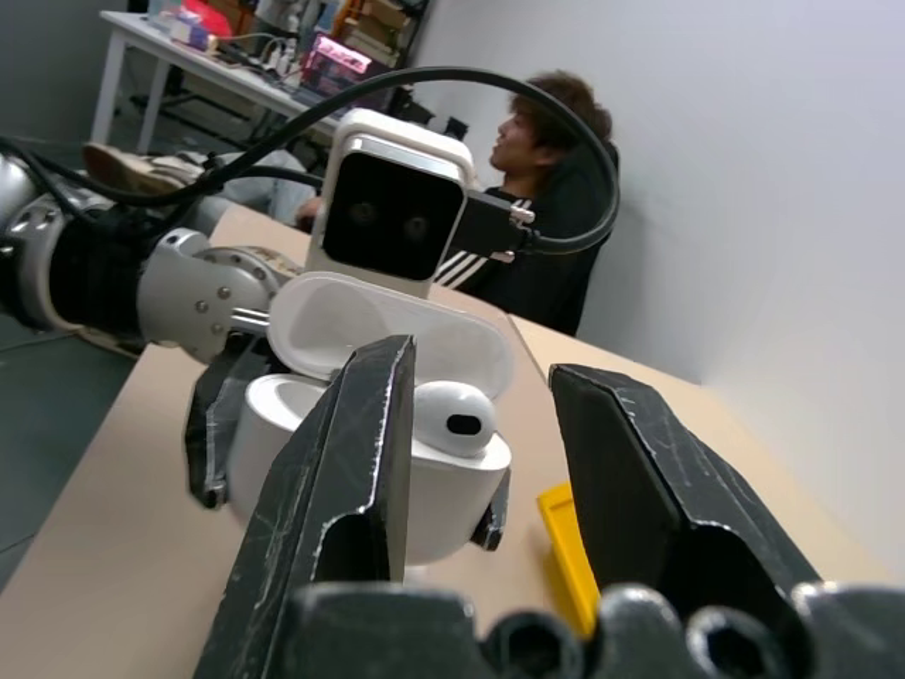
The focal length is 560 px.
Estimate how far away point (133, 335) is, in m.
0.265
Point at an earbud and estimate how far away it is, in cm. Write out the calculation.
Pixel: (454, 413)
Edges: (452, 454), (456, 382)
Span in the image = √((456 - 452)² + (454 - 382)²) = 72 px
Actual span ≈ 1.5 cm
Depth = focal length × actual span / span in the image = 560 × 1.5 / 72 = 11.7 cm
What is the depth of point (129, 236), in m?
0.248
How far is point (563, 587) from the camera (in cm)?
35.0
